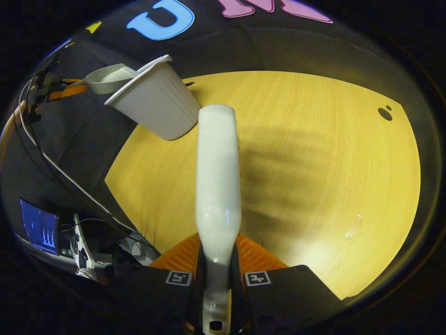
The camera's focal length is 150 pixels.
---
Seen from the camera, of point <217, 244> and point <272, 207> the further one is point <272, 207>.
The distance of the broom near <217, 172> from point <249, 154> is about 0.245 metres.
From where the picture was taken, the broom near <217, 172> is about 0.107 metres away.
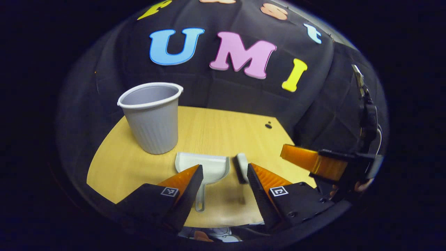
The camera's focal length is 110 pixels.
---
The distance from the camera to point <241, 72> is 0.413 metres.
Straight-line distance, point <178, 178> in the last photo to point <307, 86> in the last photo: 0.690 metres.
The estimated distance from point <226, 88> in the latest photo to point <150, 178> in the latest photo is 0.474 metres.
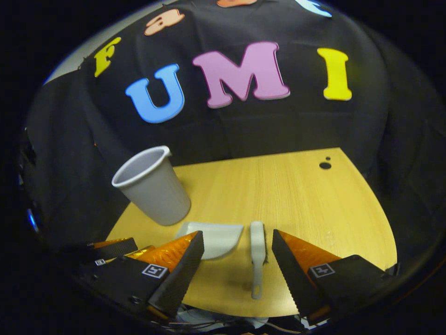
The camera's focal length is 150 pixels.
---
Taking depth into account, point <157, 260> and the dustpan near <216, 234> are 0.348 metres apart.
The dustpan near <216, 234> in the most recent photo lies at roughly 0.400 metres from the camera.
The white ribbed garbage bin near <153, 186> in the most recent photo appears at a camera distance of 0.372 metres.
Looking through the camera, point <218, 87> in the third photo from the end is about 0.513 metres away.
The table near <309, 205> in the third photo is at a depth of 0.394 metres.
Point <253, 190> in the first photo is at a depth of 0.303 metres.
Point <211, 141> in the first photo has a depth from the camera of 0.115 metres.
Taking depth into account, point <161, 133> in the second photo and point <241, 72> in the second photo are 0.400 metres apart.
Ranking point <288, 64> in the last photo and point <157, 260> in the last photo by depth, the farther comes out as point <288, 64> in the last photo.
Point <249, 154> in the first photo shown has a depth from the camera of 0.340 metres.
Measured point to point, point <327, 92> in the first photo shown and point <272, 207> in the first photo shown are 0.417 metres apart.
